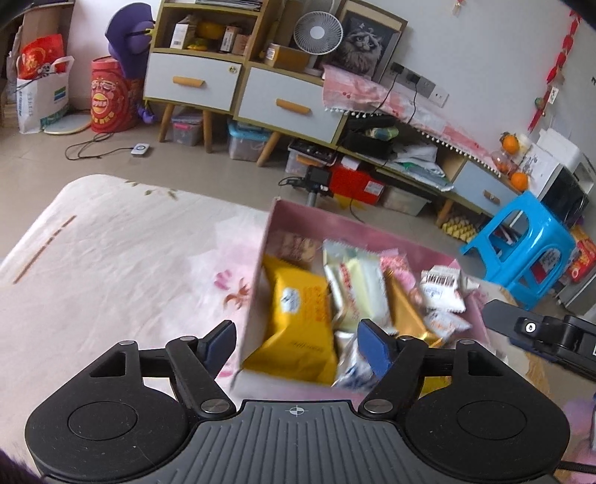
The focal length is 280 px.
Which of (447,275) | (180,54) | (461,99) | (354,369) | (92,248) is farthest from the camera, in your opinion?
(461,99)

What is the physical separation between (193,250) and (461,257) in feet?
4.010

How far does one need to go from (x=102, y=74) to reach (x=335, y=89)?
3.161 ft

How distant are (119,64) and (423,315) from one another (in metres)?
1.293

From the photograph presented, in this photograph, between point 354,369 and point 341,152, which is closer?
point 354,369

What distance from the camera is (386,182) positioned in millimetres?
1076

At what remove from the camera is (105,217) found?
25.0cm

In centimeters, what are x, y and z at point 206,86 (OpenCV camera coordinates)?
(-32.3, -60.6, 81.1)

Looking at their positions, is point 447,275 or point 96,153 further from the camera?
point 96,153

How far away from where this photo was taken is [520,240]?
1.019 m

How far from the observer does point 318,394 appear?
164mm

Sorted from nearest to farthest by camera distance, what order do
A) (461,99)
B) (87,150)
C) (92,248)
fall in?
(92,248) → (87,150) → (461,99)

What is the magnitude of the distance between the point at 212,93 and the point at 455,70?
1068 millimetres

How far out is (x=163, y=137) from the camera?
0.986 metres

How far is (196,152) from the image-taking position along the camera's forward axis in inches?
39.87

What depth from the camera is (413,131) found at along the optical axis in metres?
1.002

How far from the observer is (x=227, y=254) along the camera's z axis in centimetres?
27.7

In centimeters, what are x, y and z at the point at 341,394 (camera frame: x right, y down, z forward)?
(2.8, 8.8, 16.2)

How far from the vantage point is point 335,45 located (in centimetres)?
79.4

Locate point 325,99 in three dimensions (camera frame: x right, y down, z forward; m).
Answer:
(0.093, -0.544, 0.843)

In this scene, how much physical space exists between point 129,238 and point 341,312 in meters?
0.218

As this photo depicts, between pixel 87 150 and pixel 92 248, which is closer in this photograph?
pixel 92 248

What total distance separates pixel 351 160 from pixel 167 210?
35.17 inches
